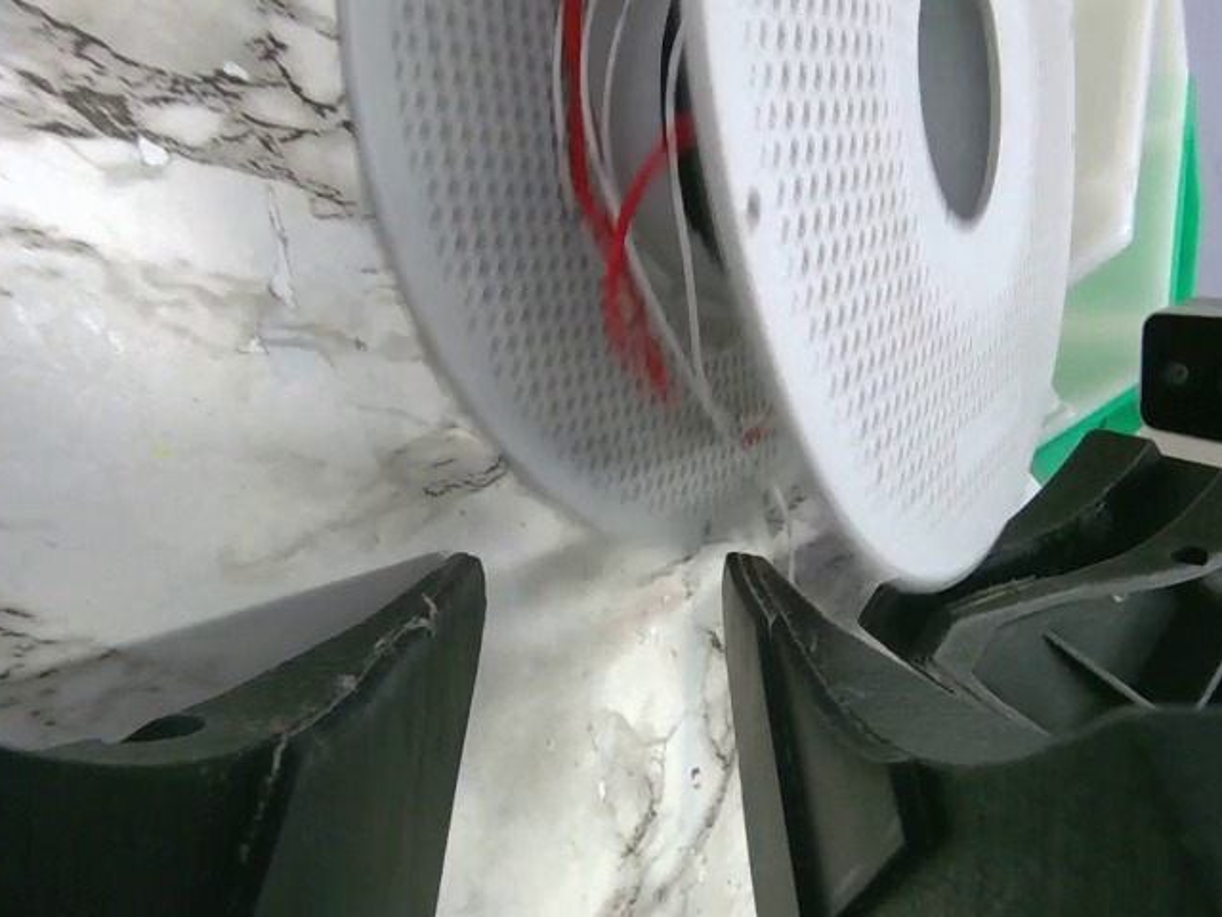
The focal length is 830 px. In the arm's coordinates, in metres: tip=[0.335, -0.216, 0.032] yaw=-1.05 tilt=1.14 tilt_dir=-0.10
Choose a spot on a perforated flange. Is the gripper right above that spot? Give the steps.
Perforated flange: at (896, 295)
Going straight down, the gripper lands at: (515, 560)
Gap right in the picture ≈ 0.019 m
Gap up in the picture ≈ 0.048 m
Picture right, in the arm's axes = (cos(yaw), sin(yaw)) = (cos(-1.05), sin(-1.05)) = (0.498, -0.867)
Picture up, in the arm's axes = (-sin(yaw), cos(yaw)) = (0.867, 0.498)
Move = gap right × picture right + gap up × picture up = 0.019 × (0.498, -0.867) + 0.048 × (0.867, 0.498) = (0.051, 0.007) m
Target = tip + move = (0.335, -0.216) + (0.051, 0.007) = (0.386, -0.209) m
Length of the move = √(0.051² + 0.007²) = 0.051 m
Lined up (within 0.02 m)? 0.051 ≥ 0.02, so no
